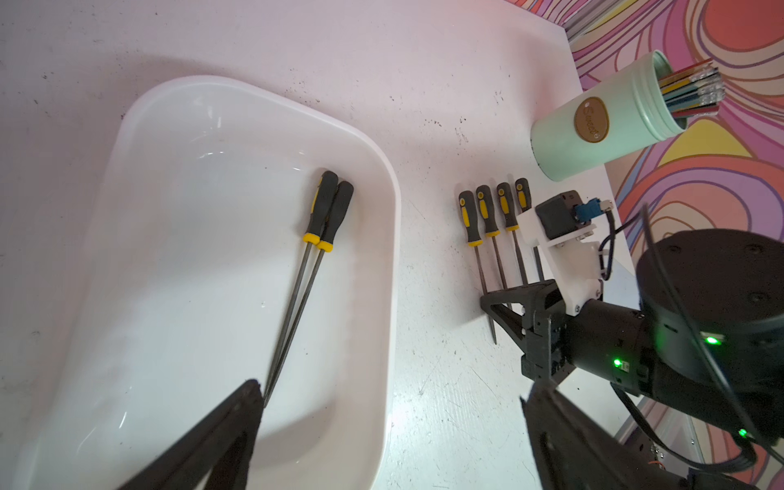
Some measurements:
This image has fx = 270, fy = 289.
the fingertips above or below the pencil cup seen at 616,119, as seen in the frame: below
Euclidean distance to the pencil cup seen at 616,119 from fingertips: 43.3 cm
